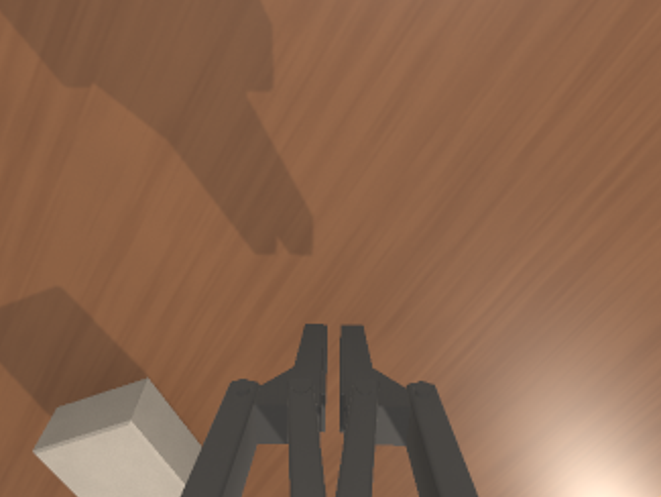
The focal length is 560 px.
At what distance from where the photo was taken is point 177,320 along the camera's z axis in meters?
0.192

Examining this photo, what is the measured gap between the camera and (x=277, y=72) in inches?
5.78

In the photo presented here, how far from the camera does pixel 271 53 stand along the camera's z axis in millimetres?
144

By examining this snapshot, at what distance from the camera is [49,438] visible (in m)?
0.199

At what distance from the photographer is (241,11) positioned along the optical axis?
0.139 m

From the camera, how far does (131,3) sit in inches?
5.44

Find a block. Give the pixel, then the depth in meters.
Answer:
[125,461], 0.198 meters

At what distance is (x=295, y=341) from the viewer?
7.72 inches

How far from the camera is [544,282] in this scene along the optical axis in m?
0.181
